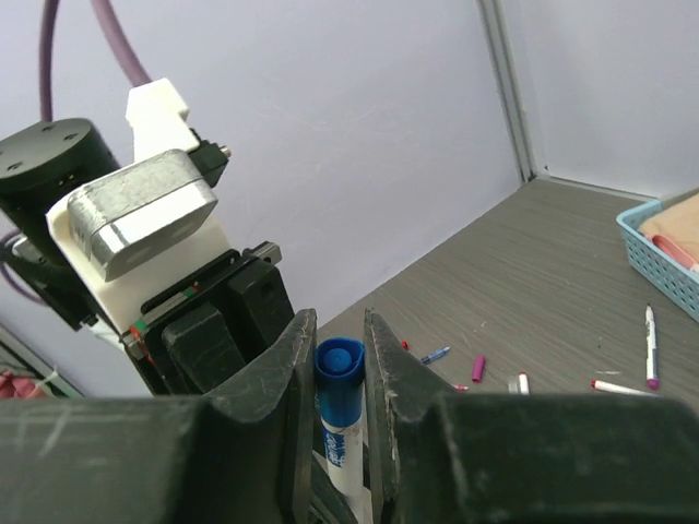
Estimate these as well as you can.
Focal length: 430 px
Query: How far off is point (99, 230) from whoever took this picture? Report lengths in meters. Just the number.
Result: 0.127
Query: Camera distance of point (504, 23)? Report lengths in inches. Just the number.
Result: 31.6
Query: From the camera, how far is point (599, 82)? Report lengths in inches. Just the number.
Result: 28.0
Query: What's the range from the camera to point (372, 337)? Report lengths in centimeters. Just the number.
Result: 11.3
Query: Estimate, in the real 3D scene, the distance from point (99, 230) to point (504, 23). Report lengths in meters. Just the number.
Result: 0.894
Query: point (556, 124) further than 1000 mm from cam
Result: no
